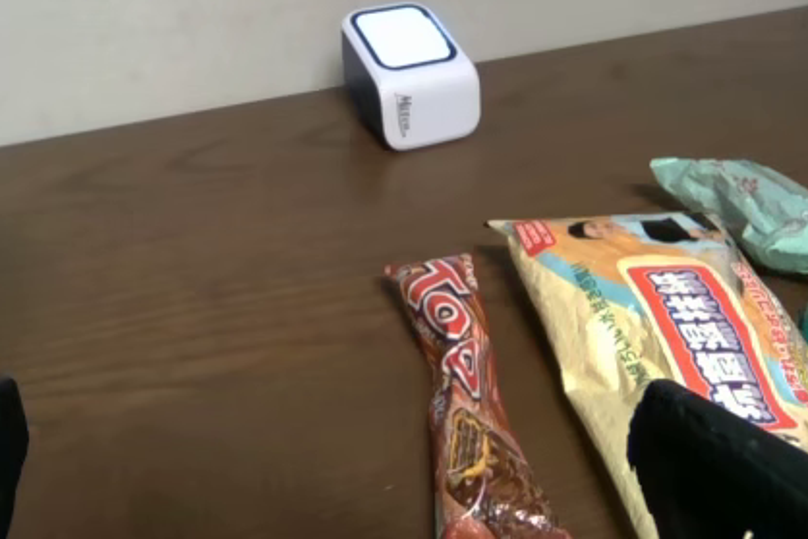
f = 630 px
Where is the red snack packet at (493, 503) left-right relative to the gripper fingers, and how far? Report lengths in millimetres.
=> Right: 64 mm
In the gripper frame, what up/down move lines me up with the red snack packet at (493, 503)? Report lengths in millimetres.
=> Down: 136 mm
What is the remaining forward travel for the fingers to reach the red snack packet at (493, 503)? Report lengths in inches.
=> 3.5 in
